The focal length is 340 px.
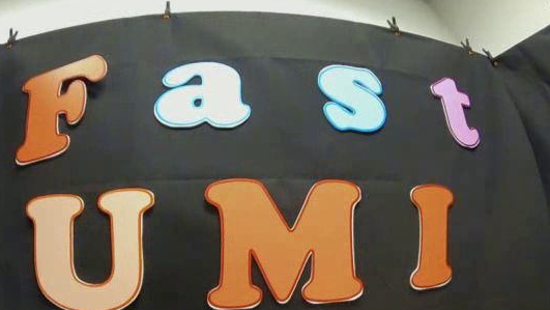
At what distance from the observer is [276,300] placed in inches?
26.63

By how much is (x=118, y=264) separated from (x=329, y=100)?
2.362 feet

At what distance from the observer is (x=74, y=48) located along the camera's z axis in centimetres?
83.9

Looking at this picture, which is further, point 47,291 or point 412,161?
point 412,161

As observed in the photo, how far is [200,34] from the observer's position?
3.030 ft

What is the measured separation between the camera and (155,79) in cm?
82.7

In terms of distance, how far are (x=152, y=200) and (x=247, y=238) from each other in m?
0.23

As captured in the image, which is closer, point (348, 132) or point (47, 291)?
point (47, 291)

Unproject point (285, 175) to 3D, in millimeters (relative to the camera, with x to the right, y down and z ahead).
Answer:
(25, 56, 796)

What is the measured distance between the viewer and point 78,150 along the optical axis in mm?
704

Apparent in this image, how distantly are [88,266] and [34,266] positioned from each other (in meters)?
0.14

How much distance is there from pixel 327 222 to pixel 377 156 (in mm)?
259

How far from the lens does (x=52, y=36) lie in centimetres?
84.9

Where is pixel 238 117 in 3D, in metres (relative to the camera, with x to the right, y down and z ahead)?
(-0.087, -0.108, 0.830)

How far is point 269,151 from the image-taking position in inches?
32.13

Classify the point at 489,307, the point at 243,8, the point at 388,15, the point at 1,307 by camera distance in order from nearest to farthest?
the point at 1,307 → the point at 489,307 → the point at 243,8 → the point at 388,15

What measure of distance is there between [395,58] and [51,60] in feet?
3.55

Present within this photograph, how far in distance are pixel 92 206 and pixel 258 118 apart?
1.543 feet

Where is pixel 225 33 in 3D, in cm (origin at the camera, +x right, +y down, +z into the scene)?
(-12.9, -42.4, 93.8)

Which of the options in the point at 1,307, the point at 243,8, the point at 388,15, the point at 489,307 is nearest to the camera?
the point at 1,307

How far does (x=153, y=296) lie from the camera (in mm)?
612

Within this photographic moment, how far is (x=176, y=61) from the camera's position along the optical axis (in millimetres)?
867

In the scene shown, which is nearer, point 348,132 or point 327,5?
point 348,132
